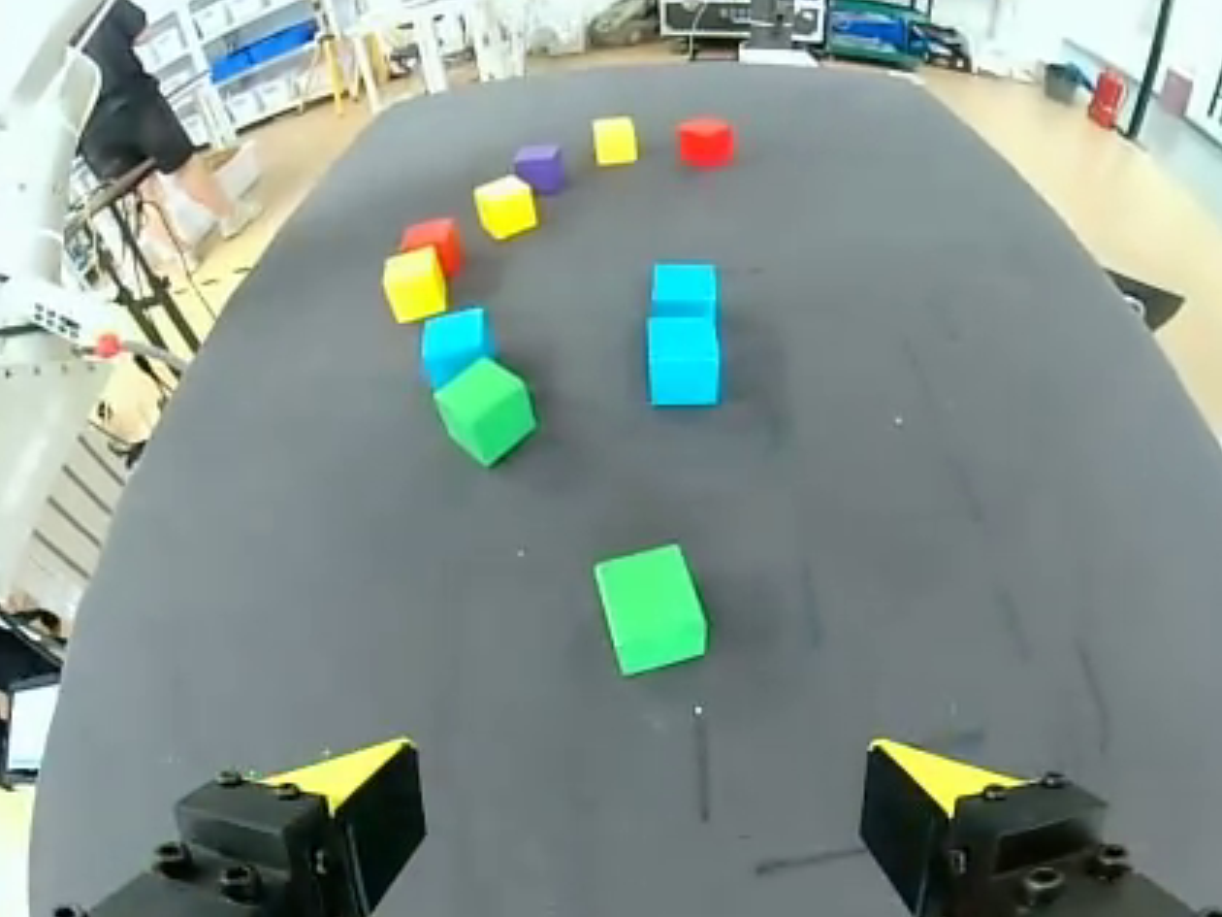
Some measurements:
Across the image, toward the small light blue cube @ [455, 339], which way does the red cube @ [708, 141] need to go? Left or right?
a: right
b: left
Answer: b
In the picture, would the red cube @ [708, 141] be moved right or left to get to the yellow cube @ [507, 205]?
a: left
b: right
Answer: a
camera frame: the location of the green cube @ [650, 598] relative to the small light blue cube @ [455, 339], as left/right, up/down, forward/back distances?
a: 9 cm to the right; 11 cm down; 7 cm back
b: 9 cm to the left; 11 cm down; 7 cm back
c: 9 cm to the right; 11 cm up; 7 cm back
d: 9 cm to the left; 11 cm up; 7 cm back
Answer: a
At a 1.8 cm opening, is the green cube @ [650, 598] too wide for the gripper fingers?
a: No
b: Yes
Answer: b
